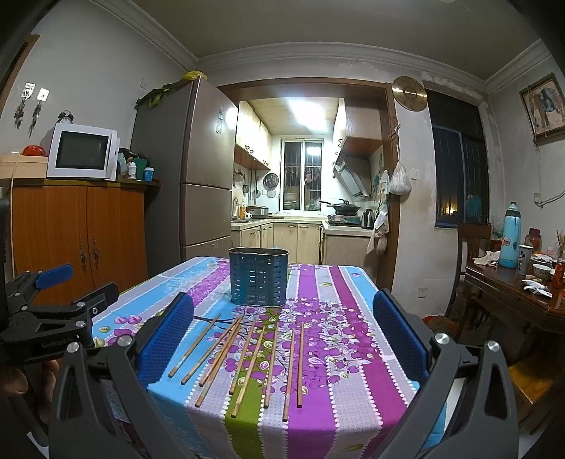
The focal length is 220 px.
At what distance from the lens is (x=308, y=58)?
1486 millimetres

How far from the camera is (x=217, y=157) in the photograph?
135.0 centimetres

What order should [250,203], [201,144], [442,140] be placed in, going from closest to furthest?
[201,144], [442,140], [250,203]

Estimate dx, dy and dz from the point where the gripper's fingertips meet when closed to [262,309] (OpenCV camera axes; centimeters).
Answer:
(-5.2, 15.4, 39.2)

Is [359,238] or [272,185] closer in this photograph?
[359,238]

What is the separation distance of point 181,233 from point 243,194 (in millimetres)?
2464

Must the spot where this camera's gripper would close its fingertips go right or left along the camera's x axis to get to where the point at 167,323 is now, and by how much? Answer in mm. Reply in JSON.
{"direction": "left", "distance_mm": 53}

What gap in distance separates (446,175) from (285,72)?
1.702m

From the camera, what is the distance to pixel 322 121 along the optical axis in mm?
2947

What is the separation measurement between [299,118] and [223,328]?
3.153 meters

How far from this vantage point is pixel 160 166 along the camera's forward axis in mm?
1116

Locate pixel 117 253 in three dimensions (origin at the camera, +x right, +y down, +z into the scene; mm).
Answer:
(-843, 100, 859)

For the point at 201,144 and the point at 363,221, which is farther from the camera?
the point at 363,221

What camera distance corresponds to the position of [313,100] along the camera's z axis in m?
2.315

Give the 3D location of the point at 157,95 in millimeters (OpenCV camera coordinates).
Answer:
(-869, -954, 1077)

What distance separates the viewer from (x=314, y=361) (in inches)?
12.83

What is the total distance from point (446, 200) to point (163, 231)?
2197 millimetres

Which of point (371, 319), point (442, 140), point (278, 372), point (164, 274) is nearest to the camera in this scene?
point (278, 372)

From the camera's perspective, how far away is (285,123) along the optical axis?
3128mm

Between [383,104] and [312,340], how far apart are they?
1973 millimetres

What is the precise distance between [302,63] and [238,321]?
2.045m

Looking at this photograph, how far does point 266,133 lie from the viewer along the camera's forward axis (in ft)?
10.754

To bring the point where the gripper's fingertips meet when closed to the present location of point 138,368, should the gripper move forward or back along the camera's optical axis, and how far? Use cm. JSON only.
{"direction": "back", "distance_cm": 7.5}

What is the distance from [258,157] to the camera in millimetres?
2955

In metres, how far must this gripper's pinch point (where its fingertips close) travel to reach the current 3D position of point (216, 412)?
0.226

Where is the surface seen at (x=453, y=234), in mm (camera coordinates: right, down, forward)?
(1486, 6, 1468)

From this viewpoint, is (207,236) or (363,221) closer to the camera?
(207,236)
